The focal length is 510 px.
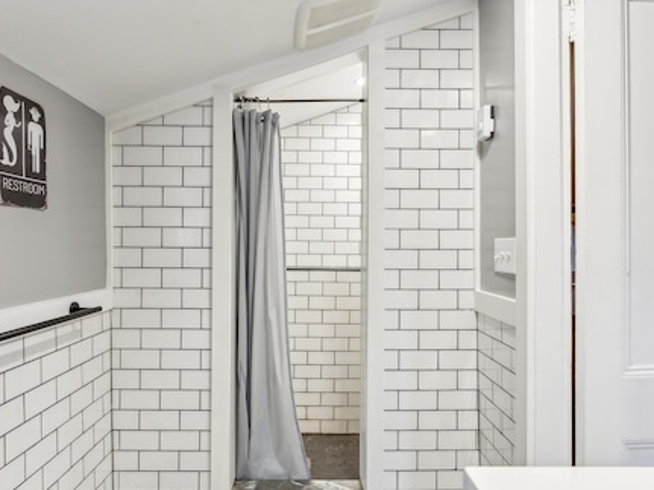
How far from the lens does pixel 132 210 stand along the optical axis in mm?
2068

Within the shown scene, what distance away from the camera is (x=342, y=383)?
3188 mm

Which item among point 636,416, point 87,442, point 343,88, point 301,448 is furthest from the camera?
point 343,88

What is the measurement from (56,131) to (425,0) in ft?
4.72

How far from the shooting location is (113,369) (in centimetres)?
206

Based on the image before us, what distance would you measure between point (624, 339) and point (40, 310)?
1.61 m

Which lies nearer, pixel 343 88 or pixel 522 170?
pixel 522 170

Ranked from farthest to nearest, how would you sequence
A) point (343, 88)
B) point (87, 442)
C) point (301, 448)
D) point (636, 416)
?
point (343, 88) > point (301, 448) > point (87, 442) > point (636, 416)

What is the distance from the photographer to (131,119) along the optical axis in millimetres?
2043

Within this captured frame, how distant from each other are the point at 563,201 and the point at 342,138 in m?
2.07

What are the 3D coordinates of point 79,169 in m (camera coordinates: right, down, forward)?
(-0.89, -0.27, 1.79)

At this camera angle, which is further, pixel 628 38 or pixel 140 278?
pixel 140 278

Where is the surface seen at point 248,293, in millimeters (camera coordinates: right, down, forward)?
(-364, 223, 2295)

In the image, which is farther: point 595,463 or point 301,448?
point 301,448

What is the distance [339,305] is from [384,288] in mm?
1135

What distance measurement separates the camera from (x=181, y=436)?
2.07m

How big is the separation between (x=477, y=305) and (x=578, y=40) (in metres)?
1.02

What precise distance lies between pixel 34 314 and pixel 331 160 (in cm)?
221

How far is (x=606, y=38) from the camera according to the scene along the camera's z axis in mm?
1357

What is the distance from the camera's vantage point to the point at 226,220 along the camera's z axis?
206 centimetres

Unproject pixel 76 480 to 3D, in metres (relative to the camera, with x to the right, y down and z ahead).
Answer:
(-0.88, 0.83, 1.71)

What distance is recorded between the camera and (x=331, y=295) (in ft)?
10.5

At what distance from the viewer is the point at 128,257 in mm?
2063
